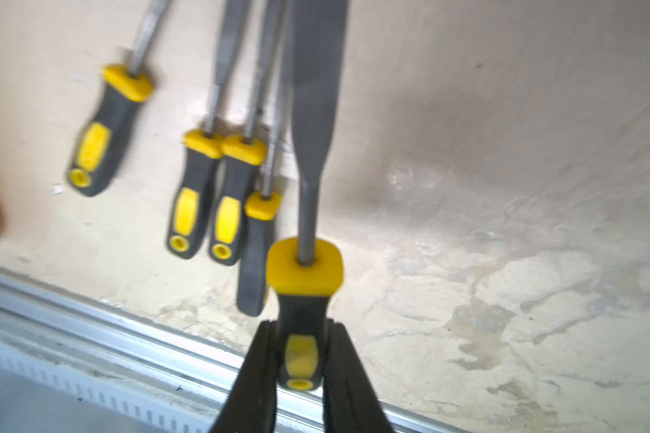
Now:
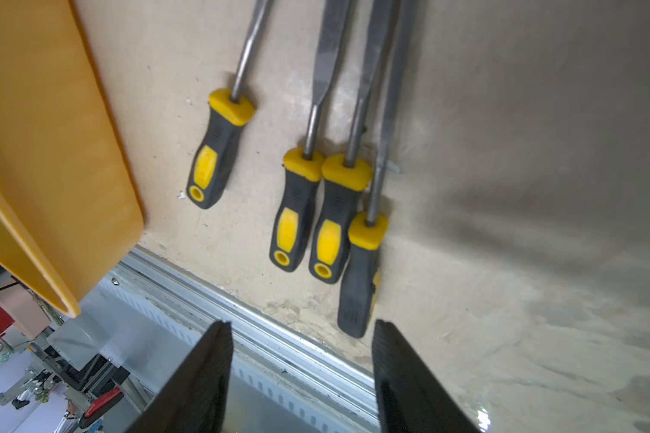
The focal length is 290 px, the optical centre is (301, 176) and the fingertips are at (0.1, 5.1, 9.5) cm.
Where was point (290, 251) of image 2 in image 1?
[188, 235]
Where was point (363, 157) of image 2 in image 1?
[258, 137]
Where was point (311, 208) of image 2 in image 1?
[211, 189]
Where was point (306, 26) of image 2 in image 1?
[208, 13]
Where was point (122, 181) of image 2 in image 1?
out of view
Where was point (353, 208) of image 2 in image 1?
[250, 185]
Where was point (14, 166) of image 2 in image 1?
out of view
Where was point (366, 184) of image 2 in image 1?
[263, 159]
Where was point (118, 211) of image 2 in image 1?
out of view
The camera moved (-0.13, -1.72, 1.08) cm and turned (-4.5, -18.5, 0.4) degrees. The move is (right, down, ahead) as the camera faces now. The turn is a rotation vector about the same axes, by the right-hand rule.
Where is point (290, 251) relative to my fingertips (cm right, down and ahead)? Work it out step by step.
Match in image 1: (188, 235)
Lens distortion: small
Without the rotation = (188, 235) rotated by (4.5, 18.5, -0.4) degrees = (288, 209)
Shift in y = 209 − 251 = -42 px
Pixels from centre = 209 − 176 = 33 px
Depth = (focal length × move down − pixels from centre × move ahead) ÷ shift = (290 × (-1.72) − 33 × 1.08) ÷ (-42) = (-498.8 − 35.64) ÷ (-42) = -534.44 ÷ (-42) = 12.7 cm
Right of the camera ≈ -0.5 cm
Down from the camera ≈ 3.1 cm
From the fingertips = (right, down, depth) − fingertips = (-0.5, 3.1, 12.7) − (0.1, 5.1, 9.5) = (-0.6, -2.0, 3.2) cm
Between the fingers? no
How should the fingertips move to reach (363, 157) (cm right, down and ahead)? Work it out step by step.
Match in image 1: (258, 137)
Lens distortion: small
Without the rotation = (258, 137) rotated by (4.5, 18.5, -0.4) degrees = (352, 113)
Shift in y = 113 − 157 = -44 px
Pixels from centre = 113 − 176 = -63 px
Depth = (focal length × move down − pixels from centre × move ahead) ÷ shift = (290 × (-1.72) − (-63) × 1.08) ÷ (-44) = (-498.8 − (-68.04)) ÷ (-44) = -430.76 ÷ (-44) = 9.8 cm
Right of the camera = (x − centre x) × depth ÷ focal length = (363 − 301) × 9.8 ÷ 290 = 2.1 cm
Down from the camera = (y − centre y) × depth ÷ focal length = (157 − 176) × 9.8 ÷ 290 = -0.6 cm
From the fingertips = (right, down, depth) − fingertips = (2.1, -0.6, 9.8) − (0.1, 5.1, 9.5) = (2.0, -5.7, 0.3) cm
Between the fingers? no
